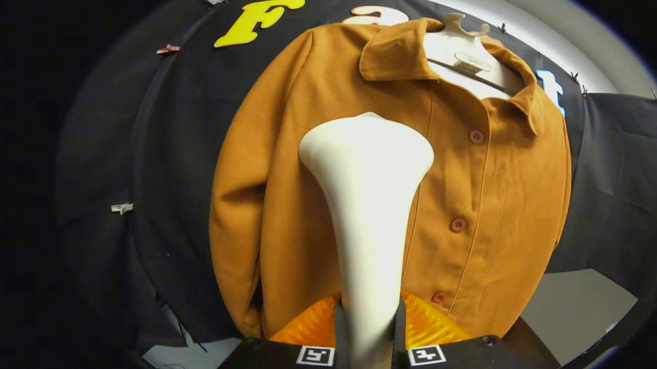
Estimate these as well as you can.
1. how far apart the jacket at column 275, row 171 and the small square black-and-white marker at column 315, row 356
0.150 m
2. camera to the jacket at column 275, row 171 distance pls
0.176 m
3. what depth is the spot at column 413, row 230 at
0.180 m
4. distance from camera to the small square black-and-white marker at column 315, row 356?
0.058 m
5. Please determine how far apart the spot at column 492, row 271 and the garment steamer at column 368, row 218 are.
0.188 m
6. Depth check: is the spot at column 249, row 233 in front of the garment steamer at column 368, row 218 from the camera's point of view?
No
